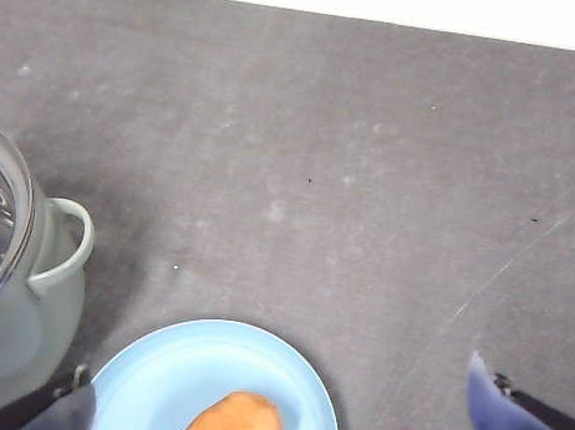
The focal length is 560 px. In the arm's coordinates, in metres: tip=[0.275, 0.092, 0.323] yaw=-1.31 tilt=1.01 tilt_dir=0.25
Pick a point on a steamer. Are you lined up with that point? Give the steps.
Steamer: pixel (13, 326)
Going straight down, the gripper lands: below the picture
Gap right in the picture ≈ -0.176 m
Gap up in the picture ≈ 0.137 m
Picture right, in the arm's axes = (cos(yaw), sin(yaw)) = (cos(-1.31), sin(-1.31)) = (0.258, -0.966)
Picture up, in the arm's axes = (-sin(yaw), cos(yaw)) = (0.966, 0.258)
Move = gap right * picture right + gap up * picture up = -0.176 * (0.258, -0.966) + 0.137 * (0.966, 0.258) = (0.087, 0.205) m
Target = tip + move = (0.275, 0.092) + (0.087, 0.205) = (0.362, 0.297) m
Distance to move = sqrt(0.087^2 + 0.205^2) = 0.223 m
Lined up (within 0.02 m)? 0.223 >= 0.02, so no
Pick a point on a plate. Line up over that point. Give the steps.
Plate: pixel (137, 402)
Going straight down, the gripper lands: below the picture
Gap right in the picture ≈ -0.105 m
Gap up in the picture ≈ 0.123 m
Picture right, in the arm's axes = (cos(yaw), sin(yaw)) = (cos(-1.31), sin(-1.31)) = (0.258, -0.966)
Picture up, in the arm's axes = (-sin(yaw), cos(yaw)) = (0.966, 0.258)
Move = gap right * picture right + gap up * picture up = -0.105 * (0.258, -0.966) + 0.123 * (0.966, 0.258) = (0.092, 0.133) m
Target = tip + move = (0.275, 0.092) + (0.092, 0.133) = (0.367, 0.225) m
Distance to move = sqrt(0.092^2 + 0.133^2) = 0.162 m
Lined up before moving (within 0.02 m)? 0.162 >= 0.02, so no
